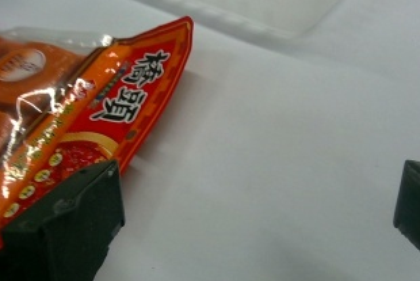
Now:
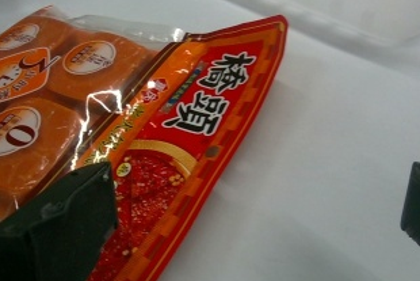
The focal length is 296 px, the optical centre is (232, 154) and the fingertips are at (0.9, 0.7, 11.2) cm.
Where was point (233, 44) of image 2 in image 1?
[152, 44]
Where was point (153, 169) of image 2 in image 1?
[81, 155]
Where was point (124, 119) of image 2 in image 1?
[55, 117]
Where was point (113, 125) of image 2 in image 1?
[44, 123]
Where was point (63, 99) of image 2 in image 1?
out of view
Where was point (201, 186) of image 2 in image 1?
[120, 163]
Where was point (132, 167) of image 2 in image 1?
[63, 157]
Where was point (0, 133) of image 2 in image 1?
out of view
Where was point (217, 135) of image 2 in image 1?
[136, 121]
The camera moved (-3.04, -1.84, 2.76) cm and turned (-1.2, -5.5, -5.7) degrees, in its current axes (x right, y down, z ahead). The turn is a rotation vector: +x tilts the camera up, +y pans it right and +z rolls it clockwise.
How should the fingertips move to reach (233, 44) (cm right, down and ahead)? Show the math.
Match in image 1: (152, 44)
Lens distortion: small
With the camera's turn undone = (152, 44) rotated by (1.2, 5.5, 5.7) degrees = (193, 33)
Disparity in x = 193 - 233 = -40 px
Pixels from centre = 193 - 232 = -39 px
Depth = (focal length * move right - pixels from centre * move ahead) / disparity = (296 * (-3.04) - (-39) * 2.76) / (-40) = (-899.84 - (-107.64)) / (-40) = -792.2 / (-40) = 19.8 cm
Right of the camera = (x - centre x) * depth / focal length = (233 - 232) * 19.8 / 296 = 0.1 cm
Down from the camera = (y - centre y) * depth / focal length = (44 - 154) * 19.8 / 296 = -7.4 cm
From the fingertips = (right, down, depth) - fingertips = (0.1, -7.4, 19.8) - (0.9, 0.7, 11.2) = (-0.8, -8.1, 8.6) cm
Would closing now pinch that exact spot? no
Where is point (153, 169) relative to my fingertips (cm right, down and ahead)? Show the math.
Match in image 1: (81, 155)
Lens distortion: small
With the camera's turn undone = (81, 155) rotated by (1.2, 5.5, 5.7) degrees = (116, 136)
Disparity in x = 116 - 153 = -37 px
Pixels from centre = 116 - 232 = -116 px
Depth = (focal length * move right - pixels from centre * move ahead) / disparity = (296 * (-3.04) - (-116) * 2.76) / (-37) = (-899.84 - (-320.16)) / (-37) = -579.68 / (-37) = 15.7 cm
Right of the camera = (x - centre x) * depth / focal length = (153 - 232) * 15.7 / 296 = -4.2 cm
Down from the camera = (y - centre y) * depth / focal length = (169 - 154) * 15.7 / 296 = 0.8 cm
From the fingertips = (right, down, depth) - fingertips = (-4.2, 0.8, 15.7) - (0.9, 0.7, 11.2) = (-5.1, 0.1, 4.5) cm
Would closing now pinch that exact spot? no
